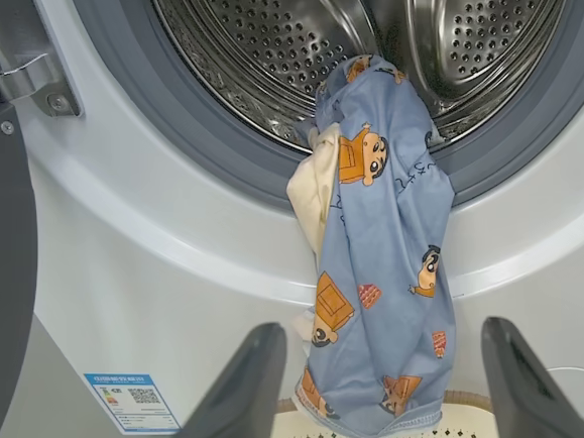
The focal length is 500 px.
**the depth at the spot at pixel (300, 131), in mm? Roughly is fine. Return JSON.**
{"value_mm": 460}

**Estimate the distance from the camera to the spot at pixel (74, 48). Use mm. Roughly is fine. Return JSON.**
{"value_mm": 342}

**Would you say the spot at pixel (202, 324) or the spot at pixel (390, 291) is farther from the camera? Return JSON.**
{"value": "spot at pixel (202, 324)"}

